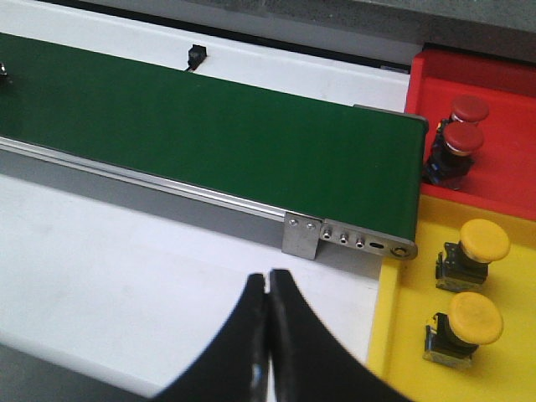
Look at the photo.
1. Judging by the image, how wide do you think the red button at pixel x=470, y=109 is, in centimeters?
about 3.6 centimeters
